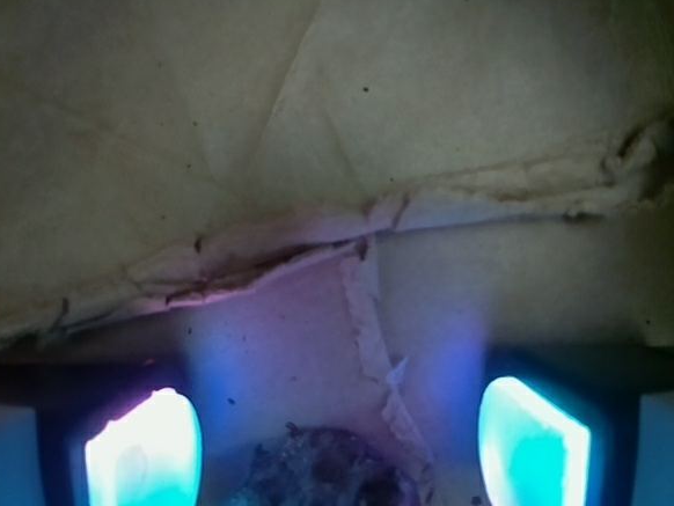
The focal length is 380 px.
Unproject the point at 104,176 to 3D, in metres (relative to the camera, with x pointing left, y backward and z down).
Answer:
(0.051, -0.080, -0.017)

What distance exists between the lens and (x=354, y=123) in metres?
0.078

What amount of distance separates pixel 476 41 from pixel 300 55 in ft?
0.118

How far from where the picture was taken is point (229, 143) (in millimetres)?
79

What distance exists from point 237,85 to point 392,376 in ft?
0.225

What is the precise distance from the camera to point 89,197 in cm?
8.0

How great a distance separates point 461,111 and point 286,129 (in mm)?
36

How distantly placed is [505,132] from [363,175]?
3.0 centimetres

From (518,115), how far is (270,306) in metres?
0.064

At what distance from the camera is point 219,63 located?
7.8cm

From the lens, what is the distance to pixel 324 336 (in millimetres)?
80

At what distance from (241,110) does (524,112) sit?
5.8 centimetres

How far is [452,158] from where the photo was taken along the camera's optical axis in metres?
0.078

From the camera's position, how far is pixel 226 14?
0.252ft

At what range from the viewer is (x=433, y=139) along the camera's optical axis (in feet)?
0.256

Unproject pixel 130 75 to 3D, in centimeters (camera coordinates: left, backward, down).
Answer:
(4.4, -7.8, -3.8)

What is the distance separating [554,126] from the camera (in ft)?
0.251

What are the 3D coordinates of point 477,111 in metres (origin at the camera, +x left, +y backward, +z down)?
(-0.029, -0.077, -0.029)
